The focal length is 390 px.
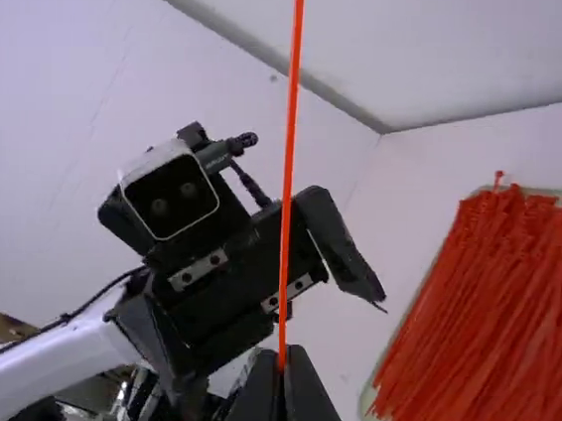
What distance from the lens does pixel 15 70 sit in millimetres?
792

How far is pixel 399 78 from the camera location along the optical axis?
0.724 m

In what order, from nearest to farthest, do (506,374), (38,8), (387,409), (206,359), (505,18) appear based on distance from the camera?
(206,359), (506,374), (505,18), (387,409), (38,8)

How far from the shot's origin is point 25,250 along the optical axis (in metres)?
0.832

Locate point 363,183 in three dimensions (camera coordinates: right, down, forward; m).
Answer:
(0.201, -0.066, 0.947)

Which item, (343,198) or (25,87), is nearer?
(25,87)

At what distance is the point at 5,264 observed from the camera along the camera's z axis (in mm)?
827

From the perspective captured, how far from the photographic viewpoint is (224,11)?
83.1 cm

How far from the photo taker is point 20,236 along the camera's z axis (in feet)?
2.712

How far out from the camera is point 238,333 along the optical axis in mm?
240

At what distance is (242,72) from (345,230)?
763mm

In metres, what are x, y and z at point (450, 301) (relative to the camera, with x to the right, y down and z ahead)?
(0.219, 0.117, 0.496)

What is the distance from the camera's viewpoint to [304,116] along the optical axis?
0.931 m

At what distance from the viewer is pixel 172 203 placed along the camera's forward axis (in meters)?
0.213

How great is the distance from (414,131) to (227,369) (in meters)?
0.716

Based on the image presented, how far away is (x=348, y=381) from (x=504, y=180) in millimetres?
385

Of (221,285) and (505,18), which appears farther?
(505,18)

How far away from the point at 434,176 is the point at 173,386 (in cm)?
62.7

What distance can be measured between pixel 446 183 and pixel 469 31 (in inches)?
9.23

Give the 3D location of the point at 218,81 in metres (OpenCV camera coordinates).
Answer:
(-0.138, -0.287, 0.879)

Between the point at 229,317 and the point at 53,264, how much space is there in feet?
2.503

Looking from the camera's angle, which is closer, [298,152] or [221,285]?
[221,285]

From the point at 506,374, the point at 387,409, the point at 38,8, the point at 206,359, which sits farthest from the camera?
the point at 38,8
